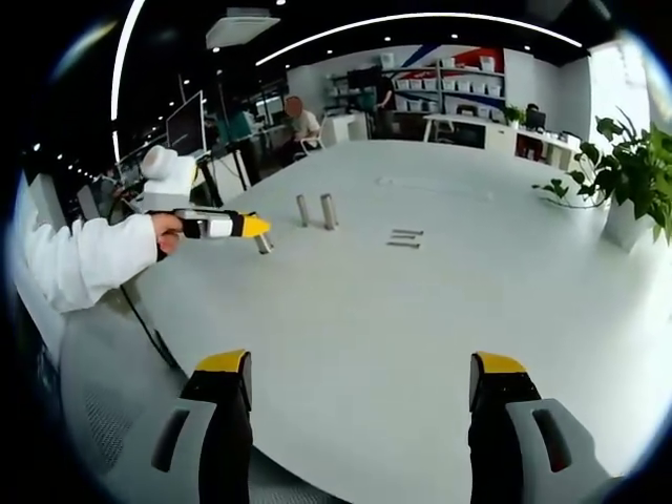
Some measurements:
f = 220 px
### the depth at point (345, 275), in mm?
309

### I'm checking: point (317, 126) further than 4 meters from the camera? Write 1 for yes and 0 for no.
0

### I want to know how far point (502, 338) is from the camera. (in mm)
194

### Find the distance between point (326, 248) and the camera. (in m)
0.365

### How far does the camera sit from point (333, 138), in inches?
127.1

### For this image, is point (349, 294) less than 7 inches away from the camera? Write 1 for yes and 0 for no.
0

